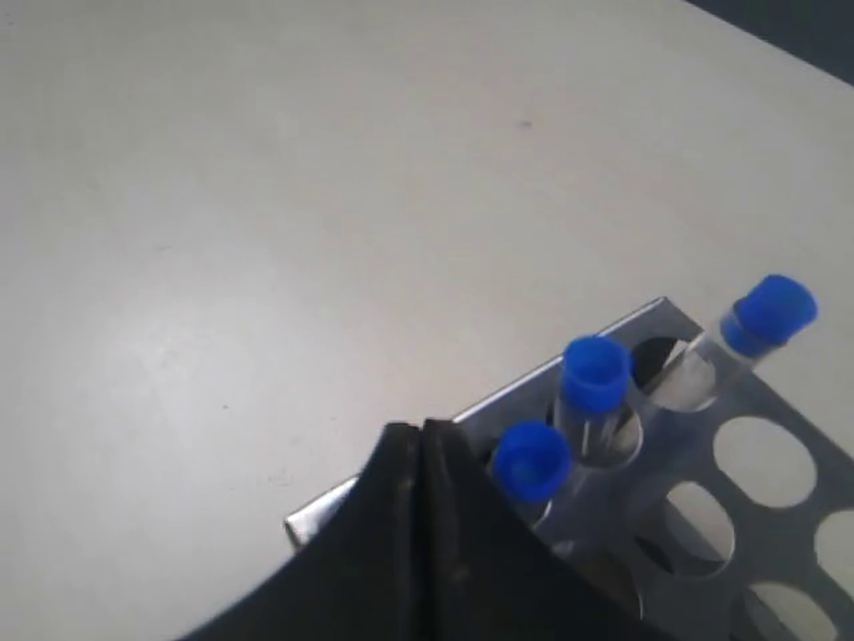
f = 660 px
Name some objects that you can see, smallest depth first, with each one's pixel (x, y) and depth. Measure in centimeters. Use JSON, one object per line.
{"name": "blue-capped clear vial", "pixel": [595, 373], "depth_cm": 12.0}
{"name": "metal test tube rack", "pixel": [778, 546], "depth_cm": 13.2}
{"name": "blue-capped clear vial", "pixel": [779, 307], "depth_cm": 13.2}

